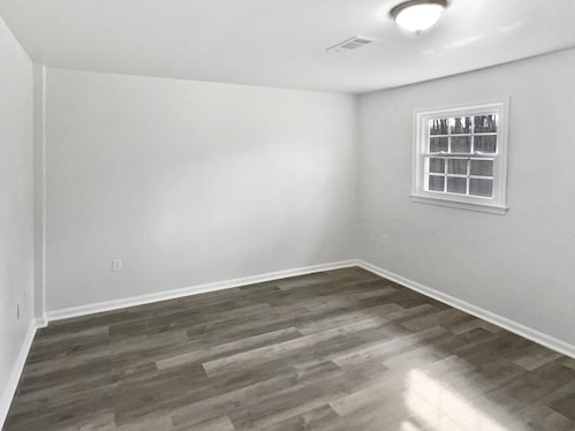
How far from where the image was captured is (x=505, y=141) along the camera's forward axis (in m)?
3.19

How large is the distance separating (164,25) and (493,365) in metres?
3.33

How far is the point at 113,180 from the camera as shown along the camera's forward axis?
3205mm

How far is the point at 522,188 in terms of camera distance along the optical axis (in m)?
3.11

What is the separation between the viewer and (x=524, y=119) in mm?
3037

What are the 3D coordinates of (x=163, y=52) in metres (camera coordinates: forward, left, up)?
(2.49, 0.99, 1.30)

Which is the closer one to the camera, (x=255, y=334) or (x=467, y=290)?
(x=255, y=334)

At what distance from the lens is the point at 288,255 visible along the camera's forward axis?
4.42m

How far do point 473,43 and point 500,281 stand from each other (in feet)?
6.99

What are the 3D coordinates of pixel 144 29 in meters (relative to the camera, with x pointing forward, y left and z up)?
(2.03, 0.94, 1.22)

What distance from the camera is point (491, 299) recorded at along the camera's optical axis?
11.2 feet

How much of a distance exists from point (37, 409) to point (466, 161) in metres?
4.14

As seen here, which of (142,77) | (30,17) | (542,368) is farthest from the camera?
(142,77)

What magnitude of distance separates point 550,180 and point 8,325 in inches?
164

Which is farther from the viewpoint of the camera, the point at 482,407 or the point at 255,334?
the point at 255,334

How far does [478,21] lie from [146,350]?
10.9ft

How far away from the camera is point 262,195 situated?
4100 mm

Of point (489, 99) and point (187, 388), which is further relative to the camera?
point (489, 99)

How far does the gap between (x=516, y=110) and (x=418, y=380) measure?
7.93ft

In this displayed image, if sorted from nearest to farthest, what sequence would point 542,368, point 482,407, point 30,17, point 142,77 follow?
point 30,17, point 482,407, point 542,368, point 142,77

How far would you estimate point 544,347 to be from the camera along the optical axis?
9.81 ft

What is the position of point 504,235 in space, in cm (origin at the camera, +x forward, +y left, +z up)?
(328, -196, -17)

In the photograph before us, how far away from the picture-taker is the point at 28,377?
226 cm
